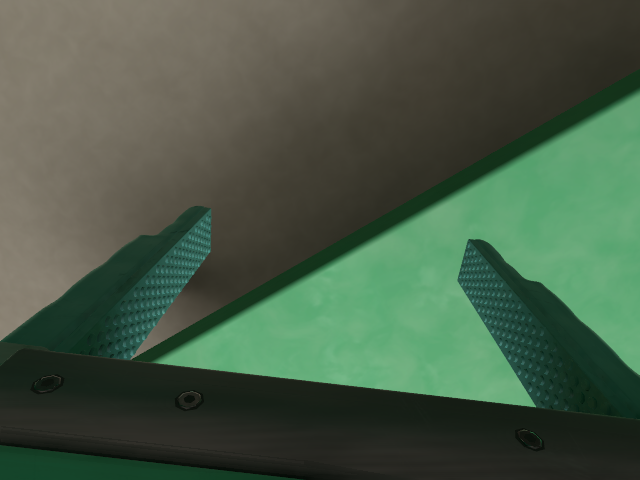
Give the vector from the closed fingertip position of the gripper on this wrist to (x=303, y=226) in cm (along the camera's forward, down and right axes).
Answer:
(96.5, -4.1, -5.6)

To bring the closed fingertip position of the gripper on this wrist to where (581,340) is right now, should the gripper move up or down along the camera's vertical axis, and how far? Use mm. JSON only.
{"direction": "down", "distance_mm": 28}

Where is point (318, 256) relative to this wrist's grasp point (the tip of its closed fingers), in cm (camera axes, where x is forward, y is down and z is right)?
(21.6, 1.5, -1.0)

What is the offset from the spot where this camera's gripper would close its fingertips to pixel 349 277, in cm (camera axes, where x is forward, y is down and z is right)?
(18.7, 3.4, 2.0)

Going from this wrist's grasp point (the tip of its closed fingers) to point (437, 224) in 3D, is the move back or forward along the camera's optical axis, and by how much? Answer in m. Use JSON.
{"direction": "forward", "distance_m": 0.164}

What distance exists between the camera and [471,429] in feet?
0.23

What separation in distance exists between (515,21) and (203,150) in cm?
83.9

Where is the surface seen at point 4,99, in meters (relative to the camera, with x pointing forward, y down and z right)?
(1.077, -0.371, -0.834)

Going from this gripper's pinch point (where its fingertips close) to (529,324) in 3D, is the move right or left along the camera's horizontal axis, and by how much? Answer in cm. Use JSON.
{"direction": "right", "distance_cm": 6.3}

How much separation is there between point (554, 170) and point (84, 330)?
370mm

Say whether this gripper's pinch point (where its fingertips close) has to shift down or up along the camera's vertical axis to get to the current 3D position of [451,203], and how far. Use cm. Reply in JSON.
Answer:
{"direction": "up", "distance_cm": 3.5}

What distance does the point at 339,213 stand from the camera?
1.16 m

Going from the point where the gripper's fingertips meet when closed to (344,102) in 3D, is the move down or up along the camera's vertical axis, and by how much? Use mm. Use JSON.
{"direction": "up", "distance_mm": 356}

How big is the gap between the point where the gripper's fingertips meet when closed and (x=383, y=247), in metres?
0.18

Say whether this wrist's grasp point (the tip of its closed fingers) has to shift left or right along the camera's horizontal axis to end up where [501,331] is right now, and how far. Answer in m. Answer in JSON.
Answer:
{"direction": "right", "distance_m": 0.061}

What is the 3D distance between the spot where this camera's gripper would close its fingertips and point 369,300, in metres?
0.21

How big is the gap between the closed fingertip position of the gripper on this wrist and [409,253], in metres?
0.19

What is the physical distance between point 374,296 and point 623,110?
0.26 metres

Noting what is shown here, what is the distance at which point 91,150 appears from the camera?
3.664 ft

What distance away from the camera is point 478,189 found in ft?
1.18
